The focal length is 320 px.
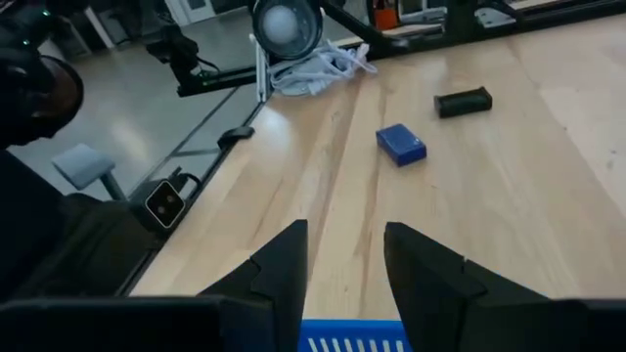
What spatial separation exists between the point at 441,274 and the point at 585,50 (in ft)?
1.79

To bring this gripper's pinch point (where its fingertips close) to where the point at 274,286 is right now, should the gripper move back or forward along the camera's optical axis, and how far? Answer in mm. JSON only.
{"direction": "back", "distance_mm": 48}

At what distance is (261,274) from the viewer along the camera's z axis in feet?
0.22

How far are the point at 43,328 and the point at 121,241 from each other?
68.8 centimetres

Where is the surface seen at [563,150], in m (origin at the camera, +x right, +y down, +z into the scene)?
(0.241, -0.026, 0.301)

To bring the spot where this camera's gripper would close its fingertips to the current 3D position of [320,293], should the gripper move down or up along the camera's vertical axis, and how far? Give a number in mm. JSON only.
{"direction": "down", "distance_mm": 75}

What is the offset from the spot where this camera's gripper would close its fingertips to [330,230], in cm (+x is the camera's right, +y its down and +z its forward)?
(0.5, 3.3, 19.4)

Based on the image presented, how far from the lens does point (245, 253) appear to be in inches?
12.18

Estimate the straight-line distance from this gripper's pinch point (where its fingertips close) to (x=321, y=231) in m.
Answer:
0.20

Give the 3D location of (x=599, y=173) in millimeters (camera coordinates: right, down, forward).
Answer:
(246, -3, 268)

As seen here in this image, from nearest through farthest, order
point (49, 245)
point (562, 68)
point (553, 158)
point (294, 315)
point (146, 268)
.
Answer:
point (294, 315) < point (553, 158) < point (146, 268) < point (562, 68) < point (49, 245)

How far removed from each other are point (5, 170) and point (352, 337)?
71.9 cm

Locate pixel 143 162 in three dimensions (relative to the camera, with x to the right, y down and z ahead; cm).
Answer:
(-141.0, -11.8, 258.9)

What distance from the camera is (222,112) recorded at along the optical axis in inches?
119.59

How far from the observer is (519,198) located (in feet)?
0.89

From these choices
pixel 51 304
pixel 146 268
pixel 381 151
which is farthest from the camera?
pixel 381 151

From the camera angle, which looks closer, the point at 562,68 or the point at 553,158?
the point at 553,158

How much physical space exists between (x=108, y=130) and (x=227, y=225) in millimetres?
3814

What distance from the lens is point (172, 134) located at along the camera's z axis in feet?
9.56

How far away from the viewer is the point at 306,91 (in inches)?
22.20

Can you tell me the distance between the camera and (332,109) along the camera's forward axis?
506mm

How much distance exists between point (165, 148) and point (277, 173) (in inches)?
102.83

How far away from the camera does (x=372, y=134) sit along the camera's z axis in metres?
0.41

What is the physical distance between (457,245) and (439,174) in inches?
3.62

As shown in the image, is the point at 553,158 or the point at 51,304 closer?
the point at 51,304

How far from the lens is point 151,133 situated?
3.08m

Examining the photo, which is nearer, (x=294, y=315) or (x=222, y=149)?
(x=294, y=315)
